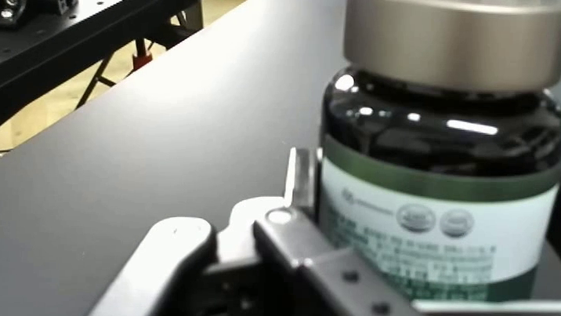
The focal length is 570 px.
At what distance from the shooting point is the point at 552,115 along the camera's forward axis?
0.408 feet

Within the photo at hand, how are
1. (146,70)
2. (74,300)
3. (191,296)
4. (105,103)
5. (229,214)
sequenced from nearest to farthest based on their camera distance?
(191,296), (74,300), (229,214), (105,103), (146,70)

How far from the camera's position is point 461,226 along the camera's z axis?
0.122 metres

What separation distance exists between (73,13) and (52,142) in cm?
15.6

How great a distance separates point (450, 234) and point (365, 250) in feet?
0.067

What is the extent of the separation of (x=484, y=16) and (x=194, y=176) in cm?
22.6

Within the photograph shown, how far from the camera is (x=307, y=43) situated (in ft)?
1.411

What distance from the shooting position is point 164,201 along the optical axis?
29.9 centimetres

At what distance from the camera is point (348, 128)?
12.6cm

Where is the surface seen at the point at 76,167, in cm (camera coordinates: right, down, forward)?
(-10.9, 0.4, 31.8)

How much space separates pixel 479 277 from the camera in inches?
5.02

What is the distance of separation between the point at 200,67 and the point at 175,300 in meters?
0.314

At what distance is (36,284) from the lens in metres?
0.260

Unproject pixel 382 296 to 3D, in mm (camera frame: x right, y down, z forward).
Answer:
(16, 21, 91)

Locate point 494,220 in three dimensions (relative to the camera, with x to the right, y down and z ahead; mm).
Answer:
(46, 13, 122)

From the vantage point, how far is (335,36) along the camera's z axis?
440 millimetres

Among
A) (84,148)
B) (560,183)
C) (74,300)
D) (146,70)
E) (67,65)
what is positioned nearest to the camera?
(560,183)

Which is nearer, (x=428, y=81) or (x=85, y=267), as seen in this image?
(x=428, y=81)

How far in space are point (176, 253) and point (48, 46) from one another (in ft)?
1.173

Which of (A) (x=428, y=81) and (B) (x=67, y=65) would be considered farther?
(B) (x=67, y=65)

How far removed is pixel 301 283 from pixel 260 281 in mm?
20

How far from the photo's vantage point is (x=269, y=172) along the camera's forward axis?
31.7cm

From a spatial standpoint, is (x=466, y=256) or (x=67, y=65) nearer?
(x=466, y=256)
